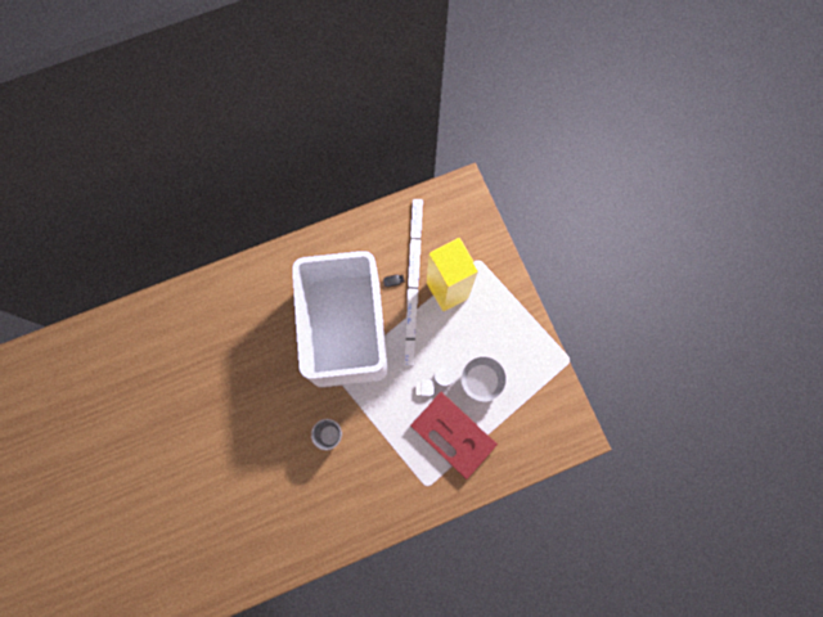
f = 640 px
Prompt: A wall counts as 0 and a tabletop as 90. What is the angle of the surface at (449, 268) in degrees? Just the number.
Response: 90

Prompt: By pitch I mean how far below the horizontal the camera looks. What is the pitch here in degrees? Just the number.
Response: 77

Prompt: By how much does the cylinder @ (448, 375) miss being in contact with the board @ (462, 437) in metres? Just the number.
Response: 0.01

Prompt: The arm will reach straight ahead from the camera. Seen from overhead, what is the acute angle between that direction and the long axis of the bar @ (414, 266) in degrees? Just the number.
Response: 3

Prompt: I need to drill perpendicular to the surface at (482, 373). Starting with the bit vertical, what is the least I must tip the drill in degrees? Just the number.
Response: 1

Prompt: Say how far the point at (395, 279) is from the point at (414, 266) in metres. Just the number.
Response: 0.04

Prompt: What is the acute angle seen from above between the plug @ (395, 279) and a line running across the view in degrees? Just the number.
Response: 12

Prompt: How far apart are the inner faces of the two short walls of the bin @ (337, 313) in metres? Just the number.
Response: 0.17

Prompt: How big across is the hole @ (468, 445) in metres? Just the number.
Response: 0.02

